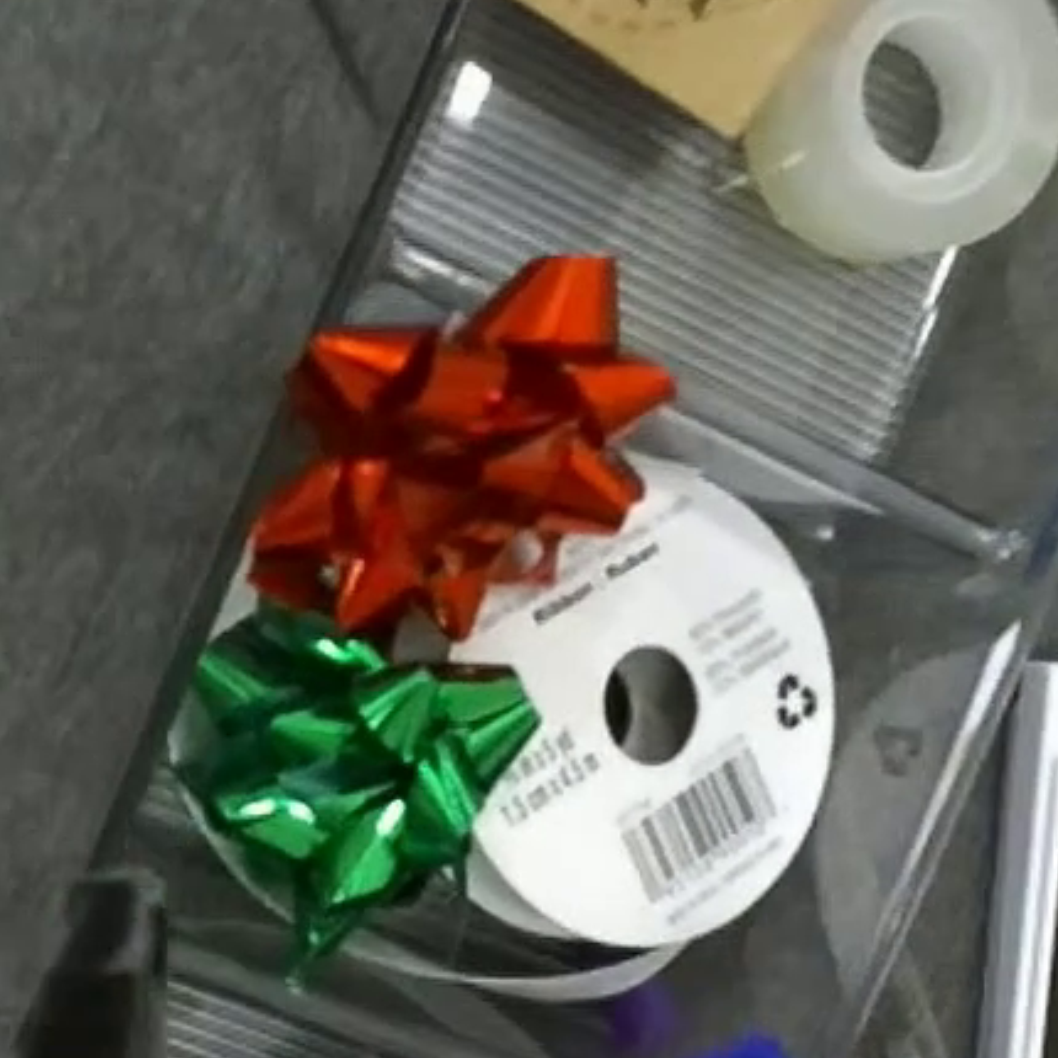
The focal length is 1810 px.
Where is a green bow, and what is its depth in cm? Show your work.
Pixel: (340, 783)
Edges: (262, 608), (438, 870)
Size in pixels = sqrt((438 - 262)^2 + (870 - 608)^2) = 316 px
Actual size: about 4.9 cm
Depth = focal length * actual size / size in pixels = 1810 * 4.9 / 316 = 28.1 cm
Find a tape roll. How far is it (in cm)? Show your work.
Pixel: (943, 3)
Edges: (818, 30), (1033, 199)
Size in pixels = sqrt((1033 - 818)^2 + (199 - 30)^2) = 273 px
Actual size: about 5.0 cm
Depth = focal length * actual size / size in pixels = 1810 * 5.0 / 273 = 33.2 cm
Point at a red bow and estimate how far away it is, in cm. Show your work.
Pixel: (473, 414)
Edges: (254, 532), (674, 390)
Size in pixels = sqrt((674 - 254)^2 + (532 - 390)^2) = 443 px
Actual size: about 6.3 cm
Depth = focal length * actual size / size in pixels = 1810 * 6.3 / 443 = 25.7 cm
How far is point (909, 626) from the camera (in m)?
0.324
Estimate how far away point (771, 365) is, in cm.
33.1
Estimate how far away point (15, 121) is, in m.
0.298
